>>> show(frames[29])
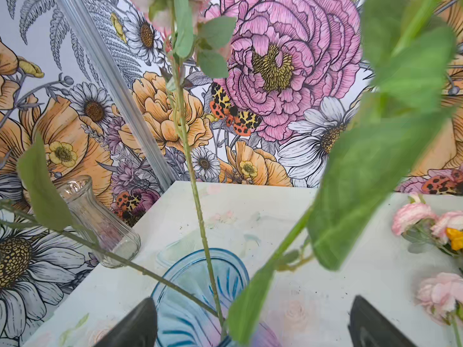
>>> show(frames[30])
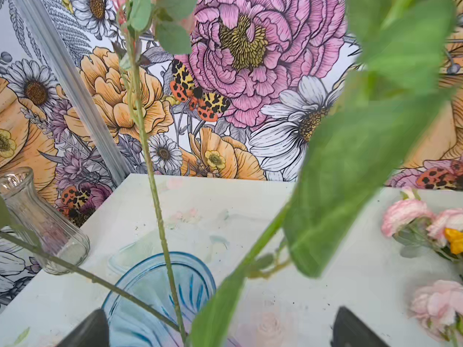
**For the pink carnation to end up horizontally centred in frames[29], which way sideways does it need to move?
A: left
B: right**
A

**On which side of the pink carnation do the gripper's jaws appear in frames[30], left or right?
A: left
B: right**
A

